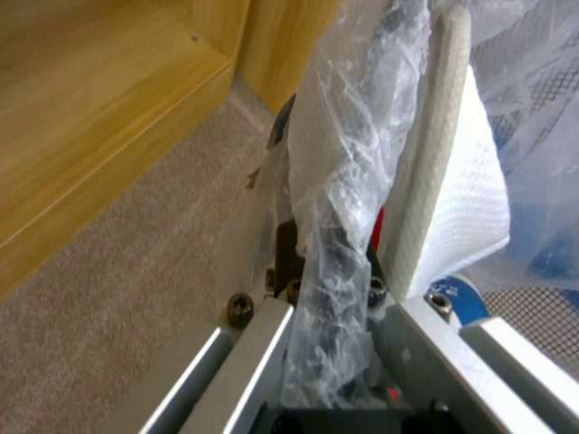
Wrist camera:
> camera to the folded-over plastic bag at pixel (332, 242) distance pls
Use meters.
0.098
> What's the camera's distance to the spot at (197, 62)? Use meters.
0.561
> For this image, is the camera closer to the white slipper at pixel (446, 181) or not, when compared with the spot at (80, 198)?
Yes
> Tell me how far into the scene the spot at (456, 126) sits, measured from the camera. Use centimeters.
10.9
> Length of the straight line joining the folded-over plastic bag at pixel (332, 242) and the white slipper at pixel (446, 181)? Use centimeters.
5.2
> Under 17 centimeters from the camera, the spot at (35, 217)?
No
